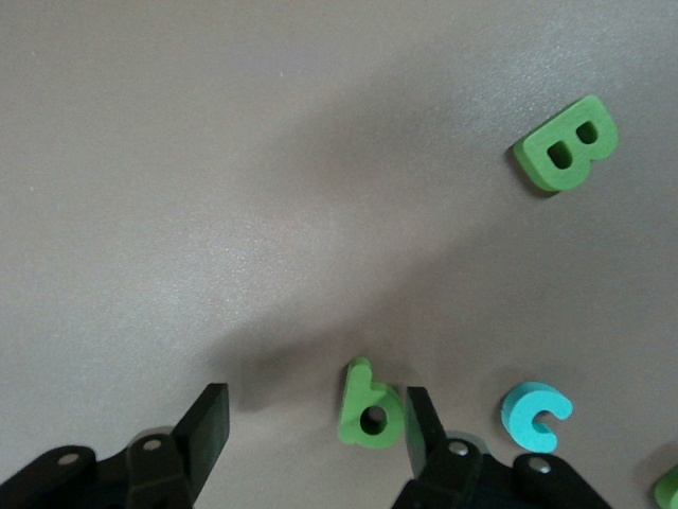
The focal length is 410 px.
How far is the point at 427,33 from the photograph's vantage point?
5.84 inches

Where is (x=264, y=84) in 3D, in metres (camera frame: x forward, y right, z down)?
(0.151, -0.029, -0.065)

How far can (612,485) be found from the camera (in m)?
0.166

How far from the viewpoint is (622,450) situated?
0.164 meters

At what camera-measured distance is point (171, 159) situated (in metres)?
0.155

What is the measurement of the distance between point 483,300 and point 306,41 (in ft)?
0.385

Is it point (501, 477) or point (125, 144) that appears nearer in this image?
point (501, 477)

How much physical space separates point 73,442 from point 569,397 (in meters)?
0.202

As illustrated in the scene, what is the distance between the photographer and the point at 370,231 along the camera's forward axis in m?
0.156

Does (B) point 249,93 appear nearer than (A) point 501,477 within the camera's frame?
No

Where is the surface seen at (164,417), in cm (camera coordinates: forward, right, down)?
(16.6, -7.2, 6.4)

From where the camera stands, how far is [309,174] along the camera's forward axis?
6.08 inches

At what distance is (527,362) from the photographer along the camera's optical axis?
0.161m

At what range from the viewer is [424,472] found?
0.315 feet

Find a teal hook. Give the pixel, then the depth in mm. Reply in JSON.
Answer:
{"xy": [535, 415], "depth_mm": 164}

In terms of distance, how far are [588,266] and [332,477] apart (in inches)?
5.19

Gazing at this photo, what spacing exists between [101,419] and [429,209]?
156 mm

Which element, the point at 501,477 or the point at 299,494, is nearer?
the point at 501,477
